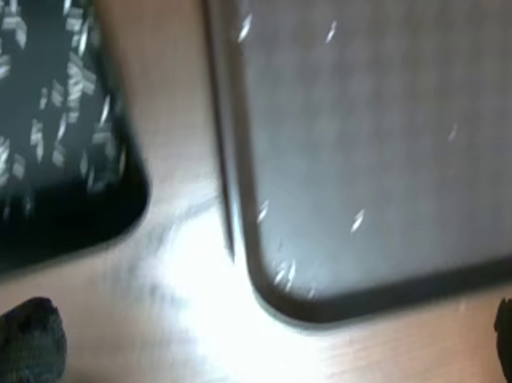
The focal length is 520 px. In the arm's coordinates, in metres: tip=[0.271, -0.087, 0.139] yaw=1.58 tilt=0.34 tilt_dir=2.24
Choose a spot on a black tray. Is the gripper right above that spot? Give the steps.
Black tray: pixel (480, 5)
Spot straight below the gripper: (184, 133)
Gap right in the picture ≈ 0.147 m
Gap up in the picture ≈ 0.060 m
Picture right, in the arm's axes = (cos(yaw), sin(yaw)) = (cos(1.58), sin(1.58)) = (-0.009, 1.000)
Picture up, in the arm's axes = (-sin(yaw), cos(yaw)) = (-1.000, -0.009)
Move = gap right × picture right + gap up × picture up = 0.147 × (-0.009, 1.000) + 0.060 × (-1.000, -0.009) = (-0.061, 0.146) m
New position = tip + move = (0.271, -0.087) + (-0.061, 0.146) = (0.210, 0.059) m
Distance to move = √((-0.061)² + 0.146²) = 0.158 m
Lined up (within 0.02 m)? 0.158 ≥ 0.02, so no
